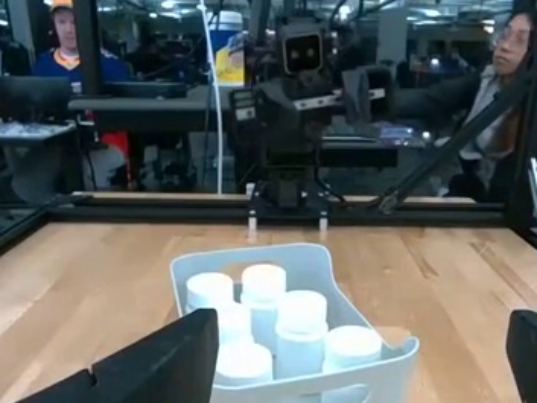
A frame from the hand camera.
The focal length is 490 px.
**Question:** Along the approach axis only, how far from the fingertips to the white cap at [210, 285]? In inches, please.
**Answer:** Roughly 10.0 inches.

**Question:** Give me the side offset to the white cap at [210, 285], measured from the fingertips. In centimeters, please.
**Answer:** Left 9.0 centimeters.

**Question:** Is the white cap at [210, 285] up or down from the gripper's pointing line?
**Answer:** Down.

